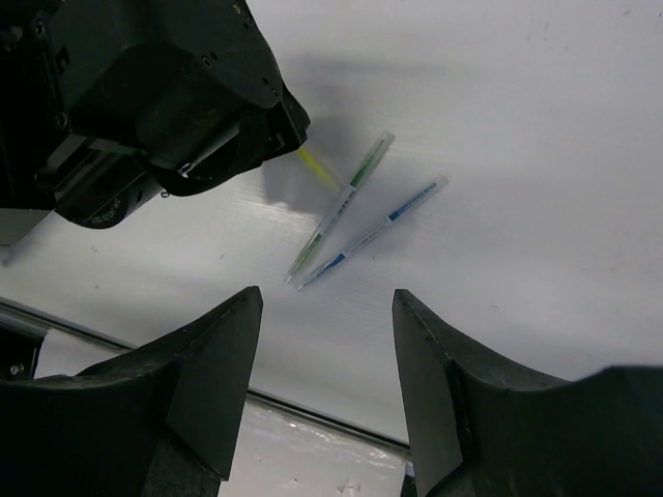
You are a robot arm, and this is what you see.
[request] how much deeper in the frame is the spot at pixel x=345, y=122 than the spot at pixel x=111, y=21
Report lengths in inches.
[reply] 8.9 in
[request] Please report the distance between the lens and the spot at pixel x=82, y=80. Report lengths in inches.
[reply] 5.1 in
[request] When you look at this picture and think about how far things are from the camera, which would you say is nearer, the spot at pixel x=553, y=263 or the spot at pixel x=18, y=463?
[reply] the spot at pixel x=18, y=463
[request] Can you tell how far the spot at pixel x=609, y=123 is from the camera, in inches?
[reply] 11.1 in
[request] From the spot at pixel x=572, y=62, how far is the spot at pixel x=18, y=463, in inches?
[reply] 14.0 in
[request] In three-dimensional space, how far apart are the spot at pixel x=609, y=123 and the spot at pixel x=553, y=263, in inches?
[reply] 4.1 in
